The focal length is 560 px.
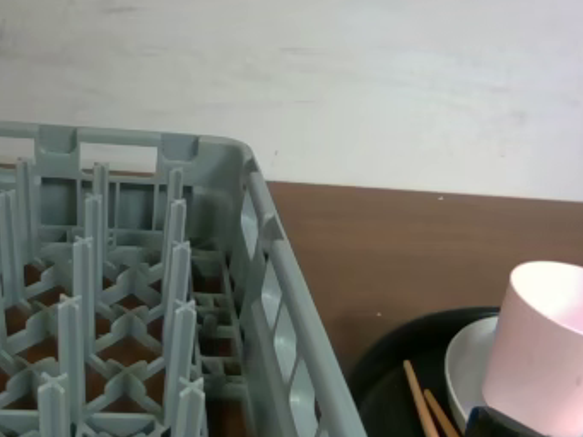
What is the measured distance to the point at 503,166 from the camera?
27.71 inches

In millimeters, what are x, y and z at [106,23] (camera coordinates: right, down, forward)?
(-182, -194, 533)

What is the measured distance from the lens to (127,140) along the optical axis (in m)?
0.425

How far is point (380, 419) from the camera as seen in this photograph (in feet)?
1.111

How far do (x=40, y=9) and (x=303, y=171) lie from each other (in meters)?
0.326

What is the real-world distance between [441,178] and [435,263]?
7.31 inches

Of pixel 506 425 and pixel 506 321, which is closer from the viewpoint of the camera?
pixel 506 425

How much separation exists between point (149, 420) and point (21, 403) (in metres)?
0.073

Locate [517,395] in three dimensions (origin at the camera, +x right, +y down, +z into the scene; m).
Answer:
(0.127, 0.102, 0.340)

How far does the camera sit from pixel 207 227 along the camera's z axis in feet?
1.520

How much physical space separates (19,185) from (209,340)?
0.191 meters

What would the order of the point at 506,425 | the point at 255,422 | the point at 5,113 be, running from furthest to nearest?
the point at 5,113 > the point at 255,422 > the point at 506,425

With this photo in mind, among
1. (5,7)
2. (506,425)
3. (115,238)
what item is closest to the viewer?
(506,425)

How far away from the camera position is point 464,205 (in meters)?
0.673

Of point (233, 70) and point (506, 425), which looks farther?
point (233, 70)

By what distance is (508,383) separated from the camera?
34.4 centimetres

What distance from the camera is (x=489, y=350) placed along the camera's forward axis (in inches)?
15.63

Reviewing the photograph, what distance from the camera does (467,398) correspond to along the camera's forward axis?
14.05 inches

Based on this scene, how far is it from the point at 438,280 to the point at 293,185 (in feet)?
0.693

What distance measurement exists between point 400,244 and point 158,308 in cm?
27.6

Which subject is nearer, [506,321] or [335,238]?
[506,321]

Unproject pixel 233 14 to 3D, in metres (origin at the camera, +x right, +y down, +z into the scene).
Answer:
(-0.059, -0.202, 0.557)

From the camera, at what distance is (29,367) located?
287 mm
